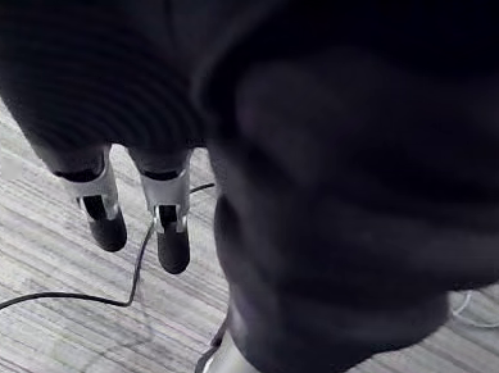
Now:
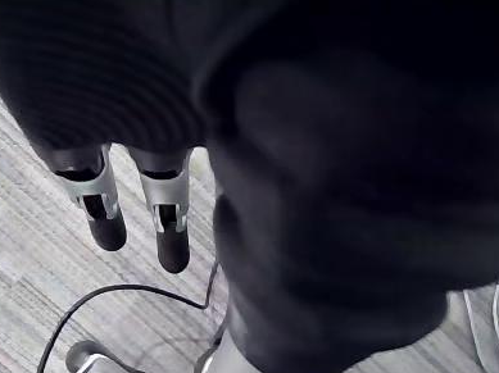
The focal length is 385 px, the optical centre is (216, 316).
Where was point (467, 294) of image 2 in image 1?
hidden
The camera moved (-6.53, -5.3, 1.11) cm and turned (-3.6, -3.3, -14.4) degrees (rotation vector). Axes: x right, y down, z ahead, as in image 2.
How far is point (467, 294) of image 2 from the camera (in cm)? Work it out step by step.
In image 1: hidden, so can't triangulate
Depth by eye ~ 68.6 cm
